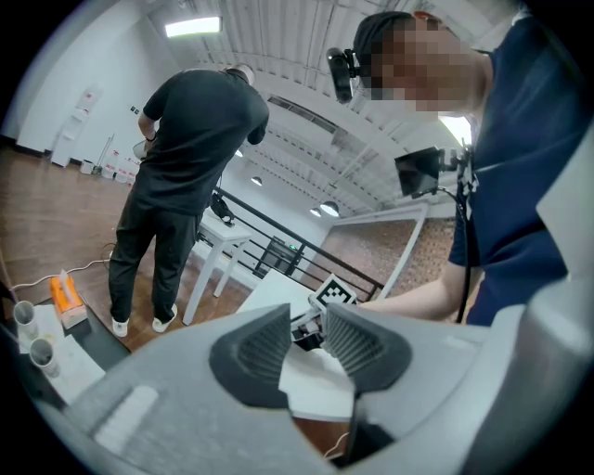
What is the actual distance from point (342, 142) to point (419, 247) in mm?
2314

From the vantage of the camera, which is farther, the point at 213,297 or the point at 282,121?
the point at 282,121

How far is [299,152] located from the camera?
131.45 inches

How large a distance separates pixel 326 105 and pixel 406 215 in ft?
8.078

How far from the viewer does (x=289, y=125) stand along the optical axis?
7.216 ft

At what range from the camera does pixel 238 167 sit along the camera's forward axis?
456.0 centimetres

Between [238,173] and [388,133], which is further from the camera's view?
[238,173]

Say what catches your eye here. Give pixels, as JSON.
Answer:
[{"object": "table", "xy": [316, 384]}]

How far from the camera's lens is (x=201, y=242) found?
1825 millimetres

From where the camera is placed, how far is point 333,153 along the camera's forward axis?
2.362 metres

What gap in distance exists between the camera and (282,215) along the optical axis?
4.935 metres

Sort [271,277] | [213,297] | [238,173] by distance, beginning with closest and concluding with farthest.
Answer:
[271,277] → [213,297] → [238,173]

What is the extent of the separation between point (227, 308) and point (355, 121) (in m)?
2.794

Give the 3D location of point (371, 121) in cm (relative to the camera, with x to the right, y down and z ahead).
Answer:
(103.0, -168.9, 162.2)

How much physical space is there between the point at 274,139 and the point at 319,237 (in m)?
3.494

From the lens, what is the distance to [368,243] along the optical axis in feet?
10.910

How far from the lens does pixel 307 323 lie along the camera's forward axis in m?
0.235

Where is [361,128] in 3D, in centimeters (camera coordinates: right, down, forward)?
(84.4, -152.9, 163.2)
